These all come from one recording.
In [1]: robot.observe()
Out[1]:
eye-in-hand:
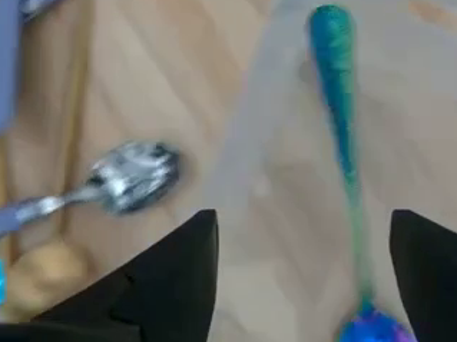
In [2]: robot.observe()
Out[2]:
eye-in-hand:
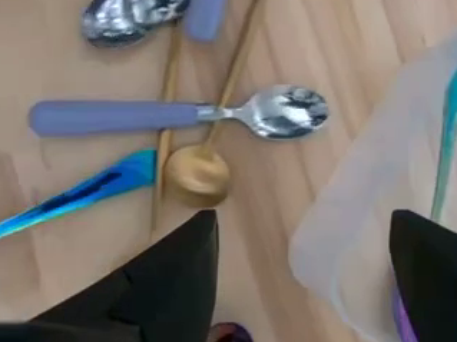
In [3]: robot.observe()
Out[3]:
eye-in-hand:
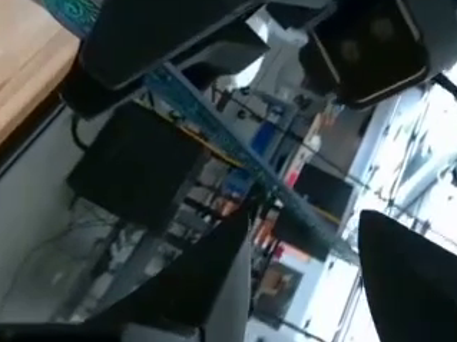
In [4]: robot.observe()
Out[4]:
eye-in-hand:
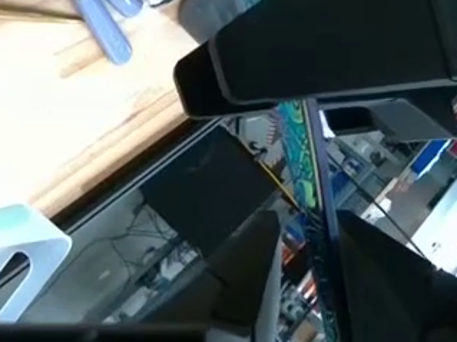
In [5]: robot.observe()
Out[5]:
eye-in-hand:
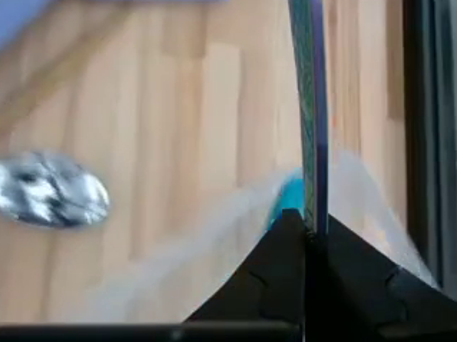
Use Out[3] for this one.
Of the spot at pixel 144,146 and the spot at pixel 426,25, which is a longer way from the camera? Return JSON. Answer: {"value": "spot at pixel 144,146"}
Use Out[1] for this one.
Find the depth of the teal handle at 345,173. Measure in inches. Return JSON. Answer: {"value_in": 8.8}
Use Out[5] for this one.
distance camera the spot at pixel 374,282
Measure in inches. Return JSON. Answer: {"value_in": 2.7}
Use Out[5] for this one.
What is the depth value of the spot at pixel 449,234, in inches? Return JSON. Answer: {"value_in": 12.2}
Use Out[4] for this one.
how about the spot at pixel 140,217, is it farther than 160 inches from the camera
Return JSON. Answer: {"value": false}
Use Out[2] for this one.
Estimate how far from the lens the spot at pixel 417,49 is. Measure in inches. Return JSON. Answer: {"value_in": 12.3}
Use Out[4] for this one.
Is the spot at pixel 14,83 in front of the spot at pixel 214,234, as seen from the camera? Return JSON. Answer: {"value": true}
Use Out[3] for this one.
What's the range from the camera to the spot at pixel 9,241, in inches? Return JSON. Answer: {"value_in": 90.5}
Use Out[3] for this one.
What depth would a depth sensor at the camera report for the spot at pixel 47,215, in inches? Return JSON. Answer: {"value_in": 99.4}
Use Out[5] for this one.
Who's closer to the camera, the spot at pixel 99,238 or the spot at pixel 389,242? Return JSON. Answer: {"value": "spot at pixel 99,238"}
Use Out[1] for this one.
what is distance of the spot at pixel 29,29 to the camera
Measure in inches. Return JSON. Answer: {"value_in": 9.8}
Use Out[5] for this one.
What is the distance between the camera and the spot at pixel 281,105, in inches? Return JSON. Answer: {"value_in": 11.3}
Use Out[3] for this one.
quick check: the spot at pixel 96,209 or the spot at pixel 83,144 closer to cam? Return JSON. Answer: {"value": "spot at pixel 83,144"}
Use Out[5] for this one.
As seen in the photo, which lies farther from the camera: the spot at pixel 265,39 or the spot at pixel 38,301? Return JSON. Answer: {"value": "spot at pixel 265,39"}
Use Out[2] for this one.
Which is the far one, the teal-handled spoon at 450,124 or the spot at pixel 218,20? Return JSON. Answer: {"value": "teal-handled spoon at 450,124"}
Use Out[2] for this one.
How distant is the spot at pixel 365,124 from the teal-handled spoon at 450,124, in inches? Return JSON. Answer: {"value_in": 2.7}
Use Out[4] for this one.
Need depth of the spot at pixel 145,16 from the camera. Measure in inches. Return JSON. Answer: {"value_in": 13.4}
